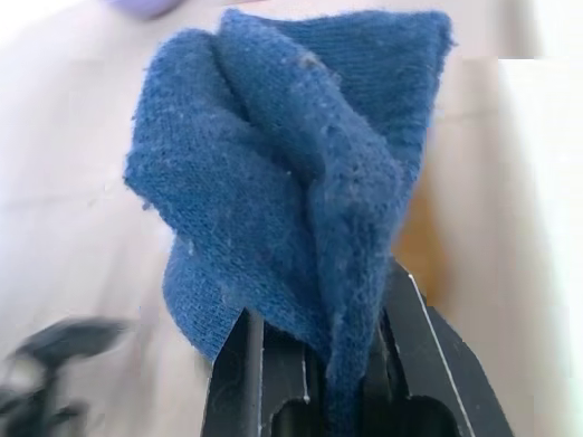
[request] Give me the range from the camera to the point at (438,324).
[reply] 0.067 m.
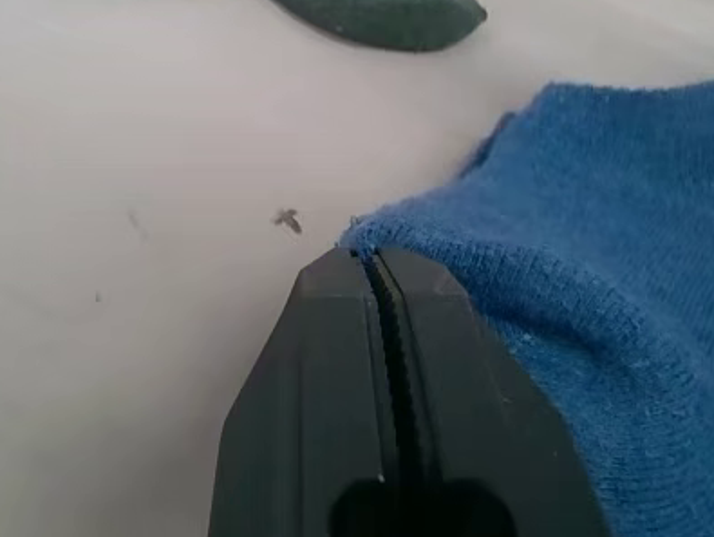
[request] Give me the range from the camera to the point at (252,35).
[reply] 0.231 m.
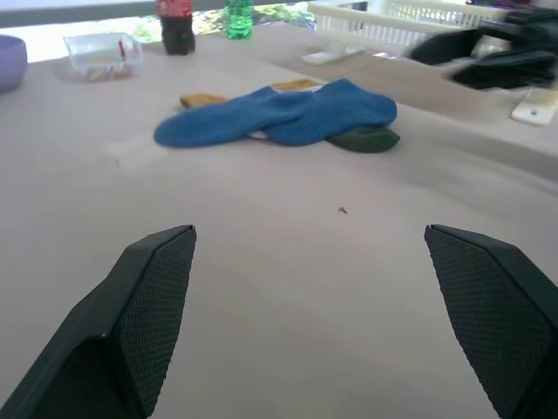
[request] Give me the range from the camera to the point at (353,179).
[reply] 0.309 m.
